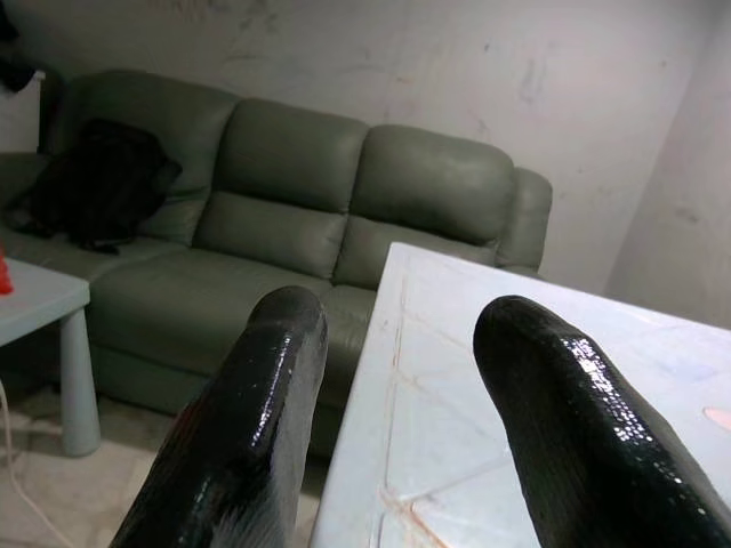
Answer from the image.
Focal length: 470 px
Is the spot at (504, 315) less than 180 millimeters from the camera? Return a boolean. true
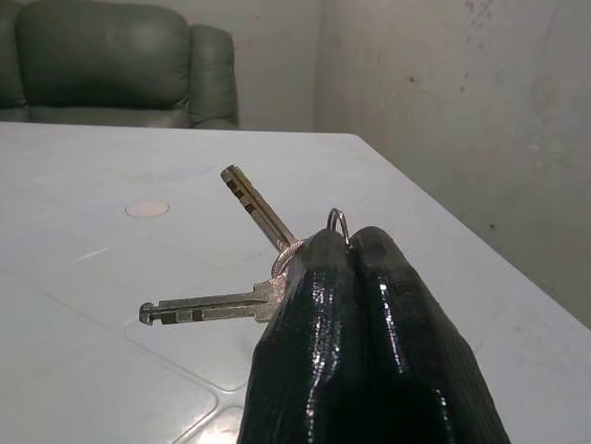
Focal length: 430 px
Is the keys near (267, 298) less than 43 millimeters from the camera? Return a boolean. false
